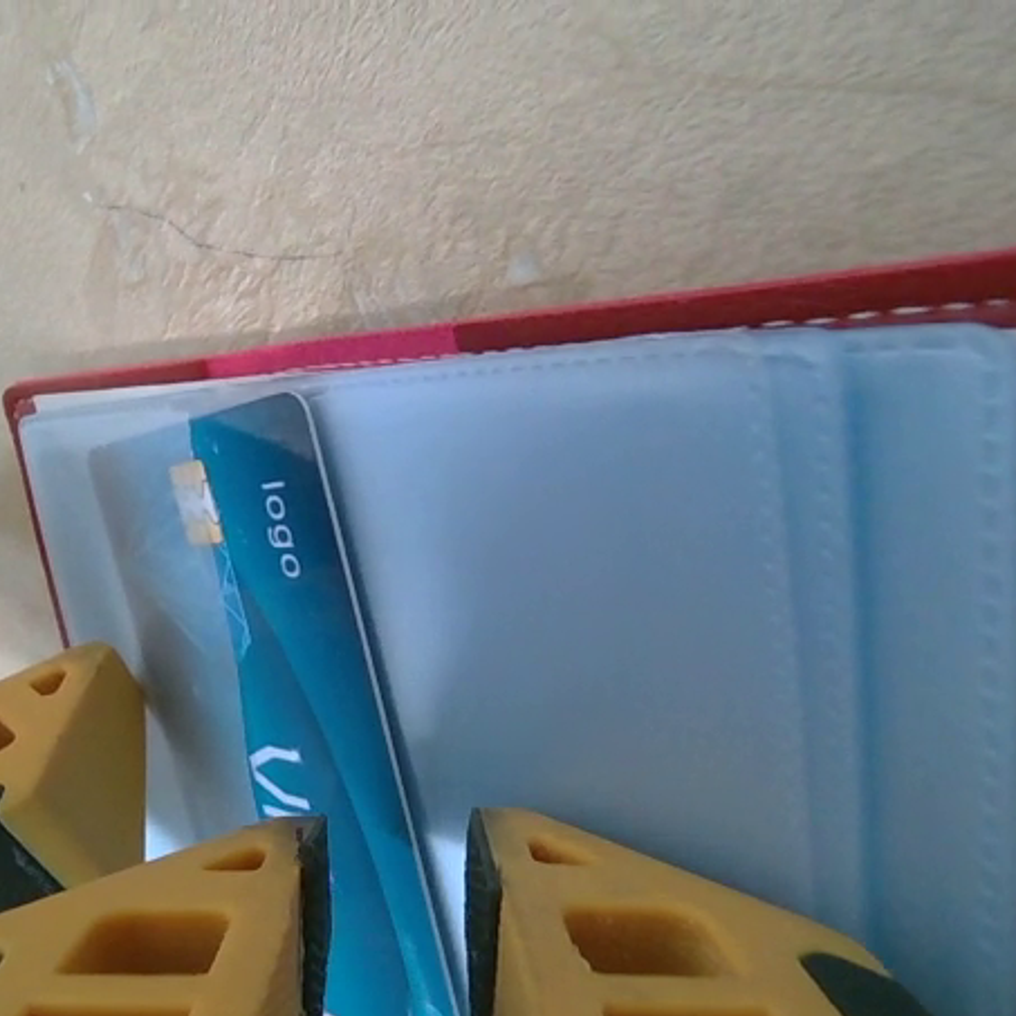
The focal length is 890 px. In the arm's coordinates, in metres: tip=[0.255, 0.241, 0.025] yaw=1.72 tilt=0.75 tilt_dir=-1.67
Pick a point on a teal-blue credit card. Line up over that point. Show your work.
Teal-blue credit card: pixel (321, 651)
Going straight down, the gripper lands at: (458, 810)
Gap right in the image ≈ -0.019 m
Gap up in the image ≈ 0.015 m
Image right, in the arm's axes = (cos(yaw), sin(yaw)) = (cos(1.72), sin(1.72)) = (-0.149, 0.989)
Image up, in the arm's axes = (-sin(yaw), cos(yaw)) = (-0.989, -0.149)
Move = gap right × image right + gap up × image up = -0.019 × (-0.149, 0.989) + 0.015 × (-0.989, -0.149) = (-0.012, -0.021) m
Goal = tip + move = (0.255, 0.241) + (-0.012, -0.021) = (0.243, 0.220) m
Distance to move = √((-0.012)² + (-0.021)²) = 0.024 m
Already lined up (within 0.02 m)? 0.024 ≥ 0.02, so no
